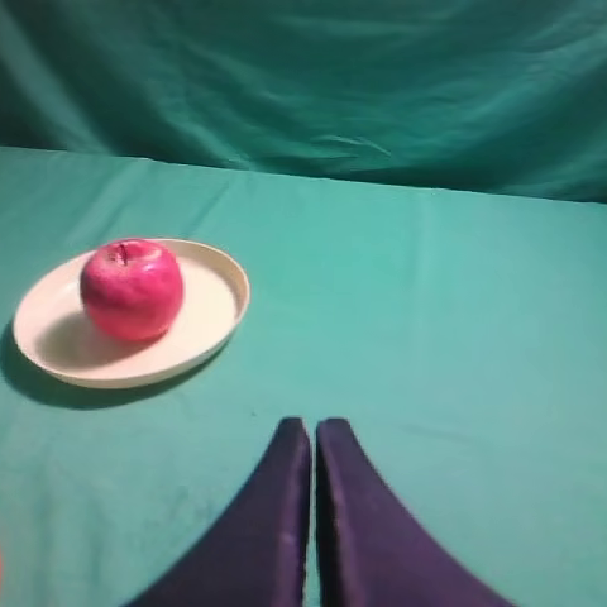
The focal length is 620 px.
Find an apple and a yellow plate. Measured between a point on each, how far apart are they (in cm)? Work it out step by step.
Apple: at (132, 288), depth ≈ 45.8 cm
Yellow plate: at (209, 316), depth ≈ 52.3 cm
Gap across the image ≈ 5.1 cm
Depth gap = 52.3 - 45.8 = 6.5 cm
Distance = sqrt(gap across the image^2 + depth gap^2) = sqrt(5.1^2 + 6.5^2) = 8.3 cm
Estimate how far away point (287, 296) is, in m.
0.552
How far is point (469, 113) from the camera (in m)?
0.686
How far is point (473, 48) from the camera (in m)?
0.641
